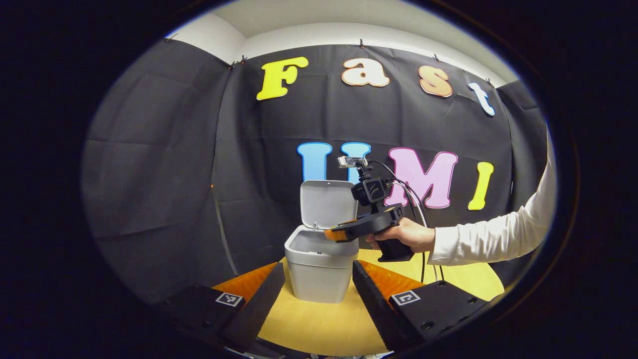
(1) Where along the depth axis is pixel x=384, y=126, counting from the camera in mm? A rough figure will do. Number only.
Solution: 644
(2) Of pixel x=326, y=143 and pixel x=239, y=228, which is a longer way from the camera?
Solution: pixel x=239, y=228
(3) What depth does the camera see pixel x=189, y=172 at in mm? A rough figure will do. Number only.
Solution: 585
(4) Checking: how far is pixel x=326, y=143 from pixel x=311, y=156 in mm? A rough figure will do. Number only.
Solution: 98
